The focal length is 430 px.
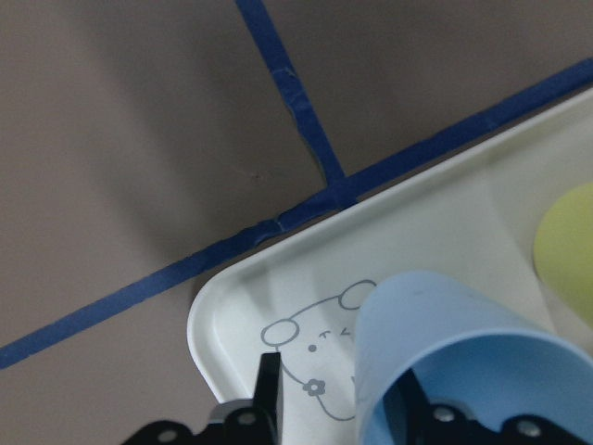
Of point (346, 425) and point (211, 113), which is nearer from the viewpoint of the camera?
point (211, 113)

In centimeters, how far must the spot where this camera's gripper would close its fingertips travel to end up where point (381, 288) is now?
4.9

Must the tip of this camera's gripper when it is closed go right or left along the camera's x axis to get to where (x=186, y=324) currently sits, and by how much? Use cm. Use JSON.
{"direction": "left", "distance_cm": 6.5}

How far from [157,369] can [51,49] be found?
0.487ft

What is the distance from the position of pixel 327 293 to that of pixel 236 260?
44 millimetres

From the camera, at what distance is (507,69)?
18.1cm

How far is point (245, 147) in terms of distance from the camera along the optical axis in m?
0.186

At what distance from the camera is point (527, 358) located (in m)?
0.163

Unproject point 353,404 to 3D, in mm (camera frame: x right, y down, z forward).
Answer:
(26, 90, 210)

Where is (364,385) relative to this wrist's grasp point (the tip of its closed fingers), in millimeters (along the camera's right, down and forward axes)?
(9, -4, -18)

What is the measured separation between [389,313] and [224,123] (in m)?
0.104

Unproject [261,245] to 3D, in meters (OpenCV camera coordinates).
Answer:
(-0.018, 0.011, 0.195)

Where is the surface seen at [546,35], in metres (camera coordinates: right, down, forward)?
(0.103, -0.078, 0.178)

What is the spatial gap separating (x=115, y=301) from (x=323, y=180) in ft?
0.367

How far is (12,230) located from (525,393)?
0.224 meters

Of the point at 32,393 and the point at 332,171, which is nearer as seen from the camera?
the point at 332,171

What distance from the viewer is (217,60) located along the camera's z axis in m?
0.178

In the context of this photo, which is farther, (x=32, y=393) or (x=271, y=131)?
(x=32, y=393)

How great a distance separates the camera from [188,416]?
0.691 feet

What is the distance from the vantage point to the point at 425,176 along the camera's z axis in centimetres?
18.6

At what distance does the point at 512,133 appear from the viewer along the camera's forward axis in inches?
7.22

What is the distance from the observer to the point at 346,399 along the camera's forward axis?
0.210m

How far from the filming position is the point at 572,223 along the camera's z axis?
17.8cm

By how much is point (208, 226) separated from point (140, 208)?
3.1 centimetres

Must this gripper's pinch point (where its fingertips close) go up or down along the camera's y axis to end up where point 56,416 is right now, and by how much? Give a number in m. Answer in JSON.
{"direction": "down", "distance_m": 0.038}
